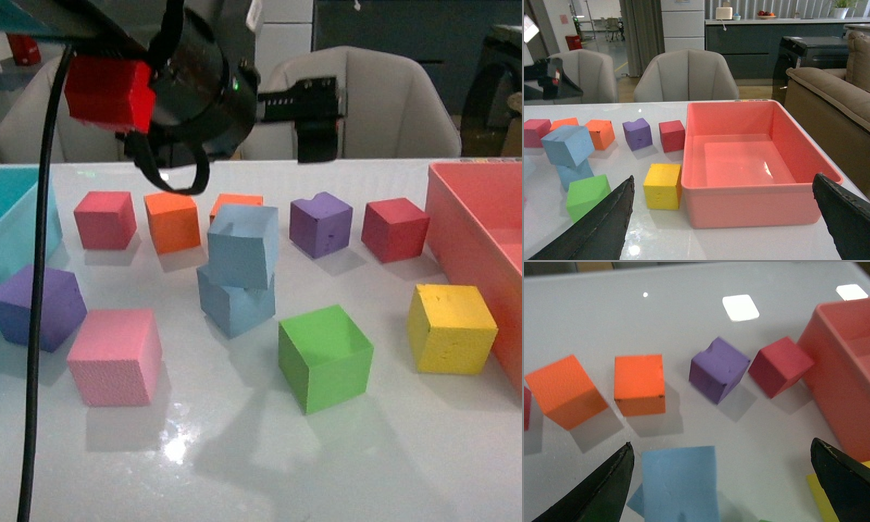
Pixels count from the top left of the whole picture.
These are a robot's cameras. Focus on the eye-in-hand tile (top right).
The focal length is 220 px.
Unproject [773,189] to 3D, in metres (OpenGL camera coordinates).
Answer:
(0.112, -0.084, -0.317)

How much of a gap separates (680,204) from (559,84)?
297mm

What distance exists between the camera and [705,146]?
0.59 meters

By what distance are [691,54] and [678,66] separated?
88 millimetres

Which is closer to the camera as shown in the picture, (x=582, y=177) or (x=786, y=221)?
(x=786, y=221)

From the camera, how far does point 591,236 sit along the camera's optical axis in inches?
2.64

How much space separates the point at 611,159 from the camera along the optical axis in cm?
55.2

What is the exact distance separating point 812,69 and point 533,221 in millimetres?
1669

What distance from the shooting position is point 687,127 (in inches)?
18.76

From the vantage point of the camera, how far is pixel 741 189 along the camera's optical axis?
1.030 ft

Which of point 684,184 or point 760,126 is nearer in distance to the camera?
point 684,184

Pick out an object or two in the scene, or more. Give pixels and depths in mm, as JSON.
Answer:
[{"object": "pink plastic bin", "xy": [750, 209], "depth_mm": 341}]

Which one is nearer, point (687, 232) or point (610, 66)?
point (687, 232)

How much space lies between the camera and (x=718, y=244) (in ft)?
1.14

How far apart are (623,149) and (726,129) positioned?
298 mm

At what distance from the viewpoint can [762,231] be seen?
36.6 centimetres

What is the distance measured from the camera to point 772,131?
60.6 cm

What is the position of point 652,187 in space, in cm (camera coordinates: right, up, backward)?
(-7.9, -9.7, -37.8)
